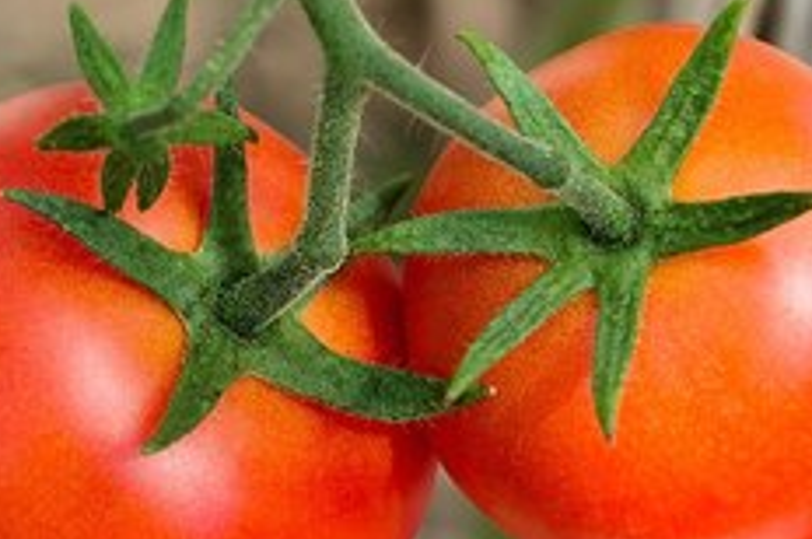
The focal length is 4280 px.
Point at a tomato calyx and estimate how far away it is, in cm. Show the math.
Location: (579, 239)
Edges: (446, 390), (747, 5)
Size in the image = sqrt((747 - 446)**2 + (390 - 5)**2) = 489 px
Actual size ~ 5.0 cm
Depth = focal length * actual size / size in the image = 4280 * 5.0 / 489 = 43.8 cm
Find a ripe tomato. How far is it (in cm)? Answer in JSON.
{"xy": [57, 460], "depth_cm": 45.6}
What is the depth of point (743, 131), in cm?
45.7
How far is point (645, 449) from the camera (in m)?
0.453
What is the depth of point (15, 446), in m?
0.455
